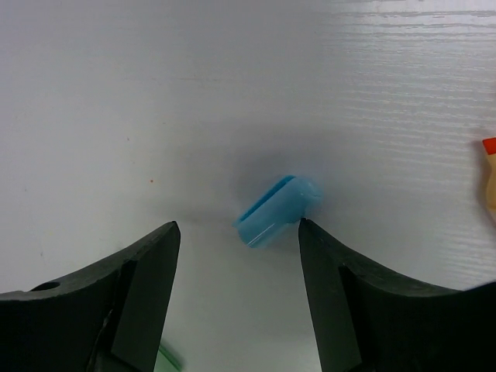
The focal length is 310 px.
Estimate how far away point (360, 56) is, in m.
0.131
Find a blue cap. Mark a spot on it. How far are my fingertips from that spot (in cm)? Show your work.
Where the fingertips would meet: at (238, 227), depth ≈ 14.9 cm
Blue cap: at (277, 211), depth ≈ 14.5 cm
Forward = object depth − fingertip depth = 14.5 − 14.9 = -0.4 cm
Right of the fingertips ≈ 1.9 cm
Down from the fingertips ≈ -0.8 cm
Distance = √(forward² + right² + down²) = √((-0.4)² + 1.9² + (-0.8)²) = 2.1 cm
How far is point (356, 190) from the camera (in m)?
0.146
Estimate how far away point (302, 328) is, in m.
0.175
